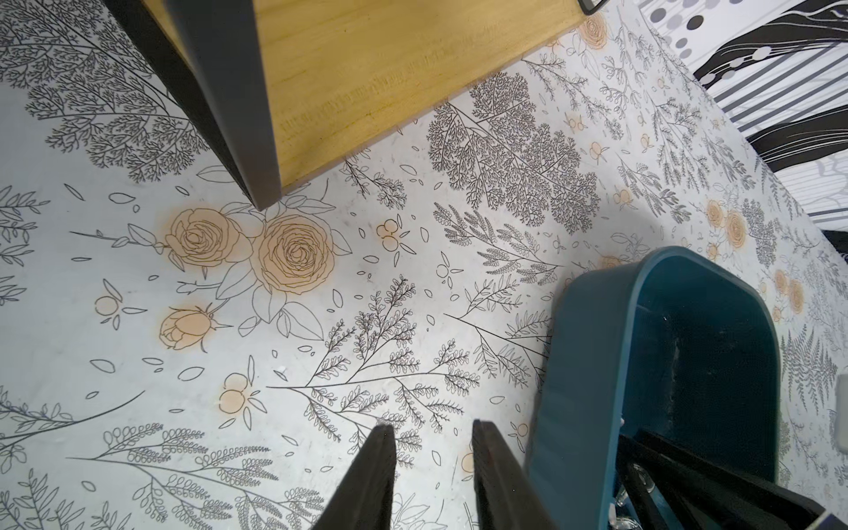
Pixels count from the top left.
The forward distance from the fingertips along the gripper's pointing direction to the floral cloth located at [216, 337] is 4.7 centimetres.
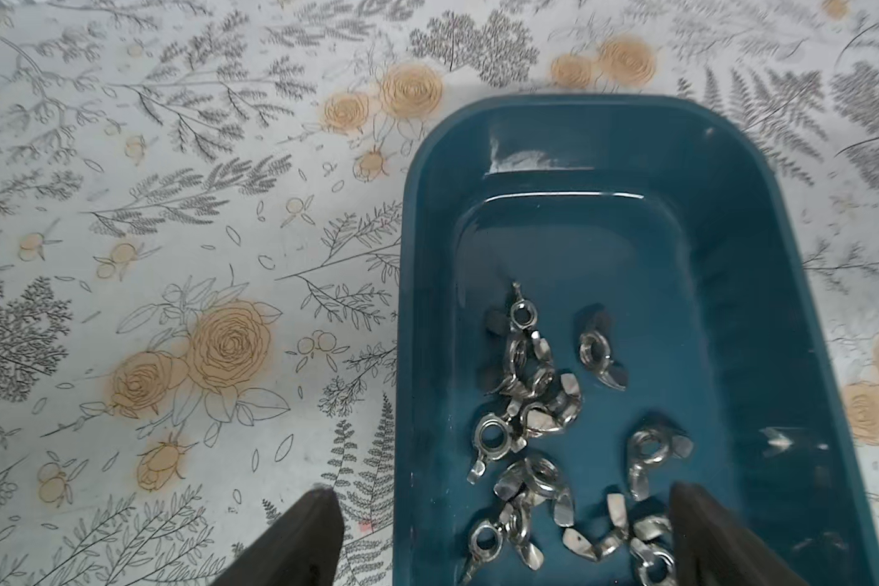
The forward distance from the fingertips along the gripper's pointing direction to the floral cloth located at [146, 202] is 16.0 centimetres.
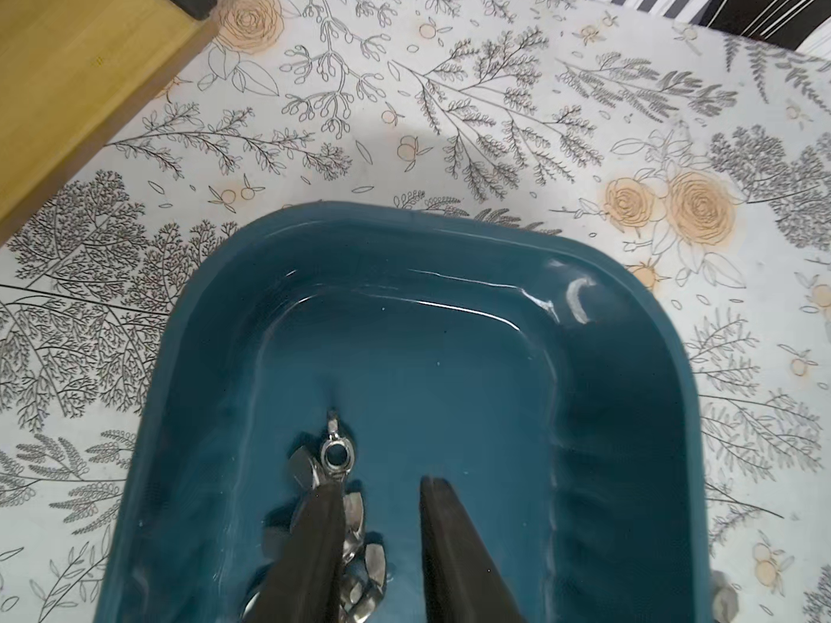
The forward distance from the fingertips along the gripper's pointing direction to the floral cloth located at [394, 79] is 16.3 centimetres.
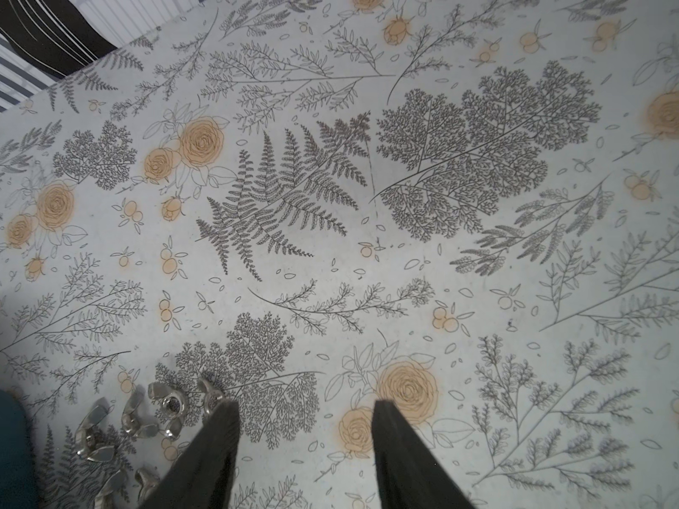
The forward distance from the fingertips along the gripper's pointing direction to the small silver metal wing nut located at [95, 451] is 6.6 centimetres.
